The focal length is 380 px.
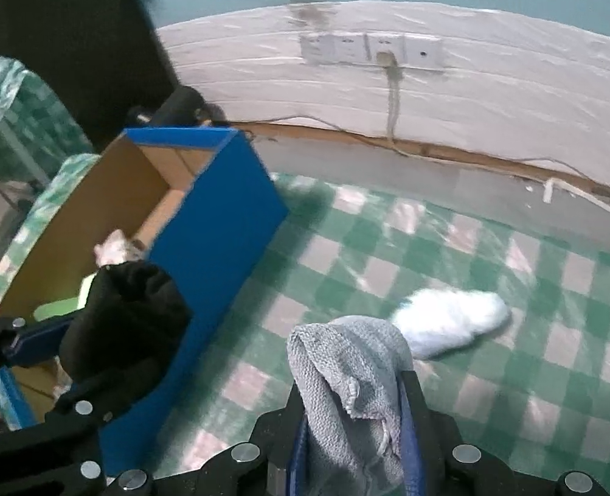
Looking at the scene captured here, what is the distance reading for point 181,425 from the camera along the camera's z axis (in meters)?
0.286

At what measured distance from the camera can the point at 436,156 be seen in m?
0.901

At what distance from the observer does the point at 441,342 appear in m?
0.261

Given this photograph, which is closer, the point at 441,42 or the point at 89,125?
the point at 441,42

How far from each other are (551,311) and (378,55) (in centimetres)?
69.3

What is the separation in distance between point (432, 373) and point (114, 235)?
0.387m

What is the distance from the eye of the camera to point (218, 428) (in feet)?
0.921

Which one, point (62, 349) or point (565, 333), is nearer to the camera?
point (62, 349)

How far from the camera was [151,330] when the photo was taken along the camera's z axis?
0.154 meters

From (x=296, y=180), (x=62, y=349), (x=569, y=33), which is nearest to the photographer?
(x=62, y=349)

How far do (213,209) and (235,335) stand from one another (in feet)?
0.364

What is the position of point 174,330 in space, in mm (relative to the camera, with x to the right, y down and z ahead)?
(-59, 35, 159)

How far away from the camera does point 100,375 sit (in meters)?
0.134

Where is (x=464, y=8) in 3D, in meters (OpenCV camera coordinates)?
(0.284, -0.475, 0.573)

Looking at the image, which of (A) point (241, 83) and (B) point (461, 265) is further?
(A) point (241, 83)

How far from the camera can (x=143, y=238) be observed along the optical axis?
0.453m

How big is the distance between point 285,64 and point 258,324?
792mm

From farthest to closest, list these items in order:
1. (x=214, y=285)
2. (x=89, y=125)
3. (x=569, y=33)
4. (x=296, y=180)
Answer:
1. (x=89, y=125)
2. (x=569, y=33)
3. (x=296, y=180)
4. (x=214, y=285)

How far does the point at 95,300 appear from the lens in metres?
0.145

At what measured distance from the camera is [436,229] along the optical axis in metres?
0.336

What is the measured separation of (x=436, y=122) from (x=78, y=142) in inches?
32.71

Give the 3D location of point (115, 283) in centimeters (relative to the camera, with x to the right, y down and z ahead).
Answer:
(-8.7, 1.4, 15.7)

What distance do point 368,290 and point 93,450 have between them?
0.264 m
